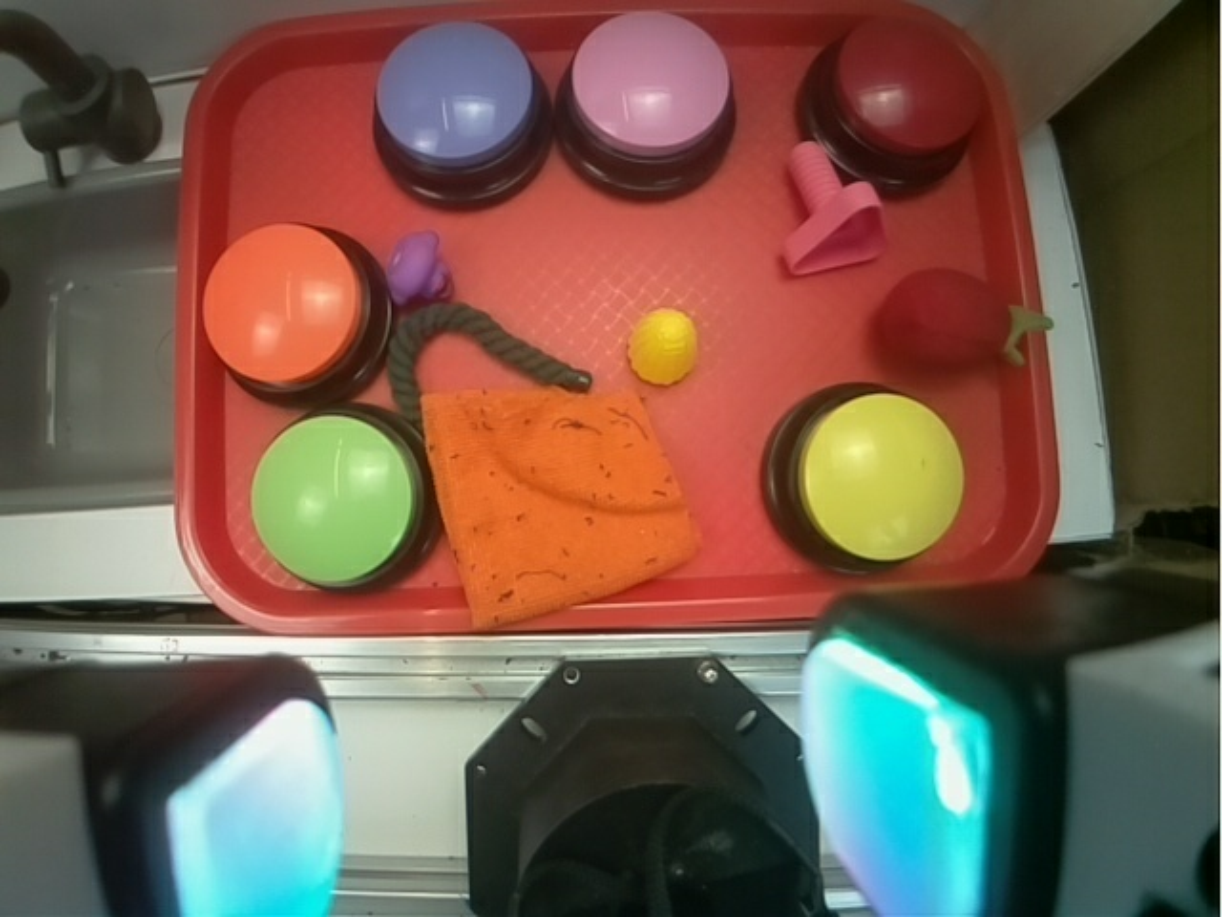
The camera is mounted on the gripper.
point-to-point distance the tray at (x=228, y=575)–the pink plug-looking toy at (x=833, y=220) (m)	0.318
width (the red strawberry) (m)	0.042
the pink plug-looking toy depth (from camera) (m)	0.274
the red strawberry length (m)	0.080
